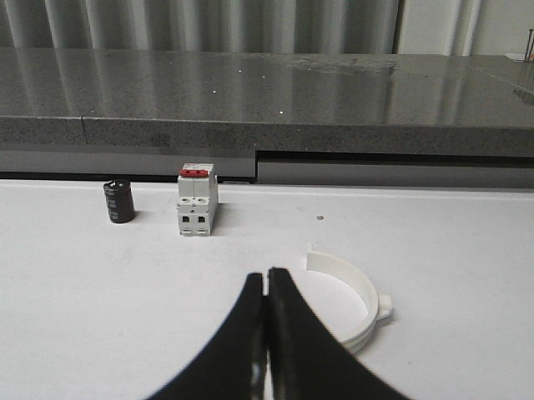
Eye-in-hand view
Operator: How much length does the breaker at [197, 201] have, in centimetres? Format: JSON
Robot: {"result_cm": 8.3}
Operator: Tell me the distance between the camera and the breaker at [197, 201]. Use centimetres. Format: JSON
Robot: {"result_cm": 45.6}
